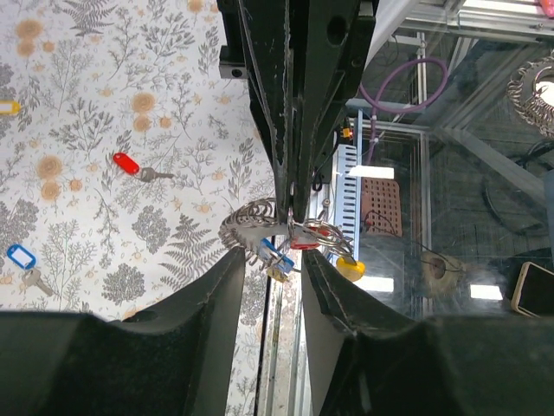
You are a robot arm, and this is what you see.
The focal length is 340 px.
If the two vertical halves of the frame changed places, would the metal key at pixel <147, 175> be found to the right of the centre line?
Yes.
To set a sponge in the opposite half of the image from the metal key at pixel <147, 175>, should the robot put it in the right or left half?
Right.
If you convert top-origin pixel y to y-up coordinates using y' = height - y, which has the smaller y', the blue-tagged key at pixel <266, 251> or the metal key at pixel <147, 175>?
The blue-tagged key.
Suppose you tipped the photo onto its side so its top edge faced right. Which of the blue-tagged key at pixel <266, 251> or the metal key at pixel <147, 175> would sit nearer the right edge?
The metal key.
